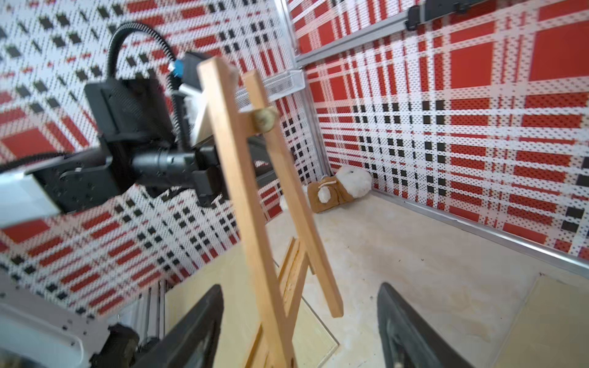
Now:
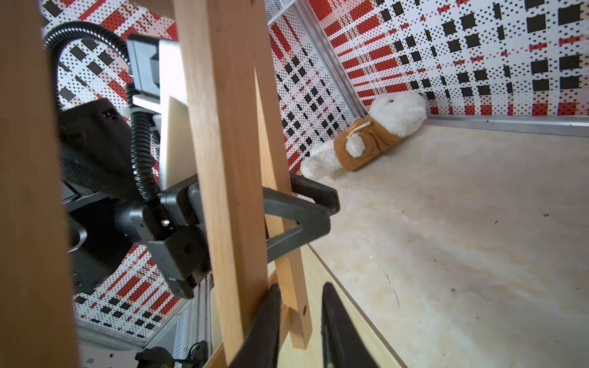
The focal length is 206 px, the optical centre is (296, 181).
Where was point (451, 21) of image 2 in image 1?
[391, 139]
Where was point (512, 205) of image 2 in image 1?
[408, 253]
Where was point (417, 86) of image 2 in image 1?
[368, 167]
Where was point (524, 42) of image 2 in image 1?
[423, 164]
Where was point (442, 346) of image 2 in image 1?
[361, 329]
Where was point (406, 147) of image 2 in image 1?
[355, 205]
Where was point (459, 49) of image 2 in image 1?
[394, 155]
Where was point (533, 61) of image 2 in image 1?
[427, 175]
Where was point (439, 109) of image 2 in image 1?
[379, 186]
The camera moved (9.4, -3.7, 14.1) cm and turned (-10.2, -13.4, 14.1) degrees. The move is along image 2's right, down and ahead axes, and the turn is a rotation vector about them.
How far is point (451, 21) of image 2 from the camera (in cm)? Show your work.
Match in image 1: (391, 139)
Lens distortion: small, but non-square pixels can throw off triangulation
Estimated depth ≈ 36.7 cm
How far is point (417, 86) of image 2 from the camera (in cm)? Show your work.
Match in image 1: (368, 167)
Lens distortion: small, but non-square pixels can throw off triangulation
Estimated depth ≈ 51.9 cm
